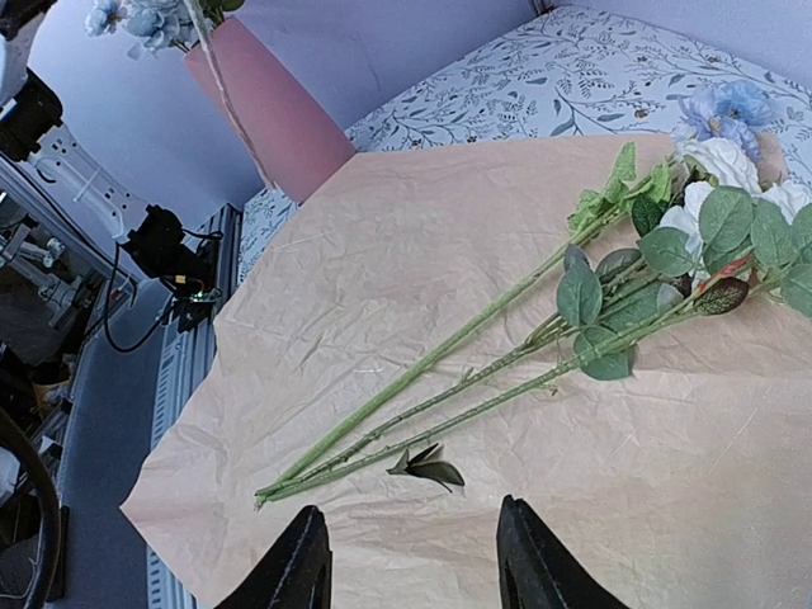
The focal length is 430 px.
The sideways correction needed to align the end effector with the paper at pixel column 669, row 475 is 14.2 cm right.
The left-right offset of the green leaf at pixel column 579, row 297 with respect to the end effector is 11.0 cm right.
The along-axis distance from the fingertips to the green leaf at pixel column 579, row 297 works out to 18.0 cm.
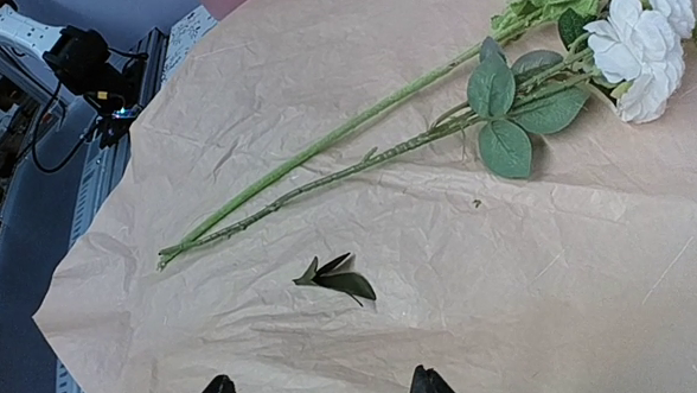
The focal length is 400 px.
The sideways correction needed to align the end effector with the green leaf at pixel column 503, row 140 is 11.1 cm right.
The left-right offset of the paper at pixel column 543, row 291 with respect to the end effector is 11.5 cm right.
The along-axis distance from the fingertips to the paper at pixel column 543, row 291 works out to 8.0 cm.
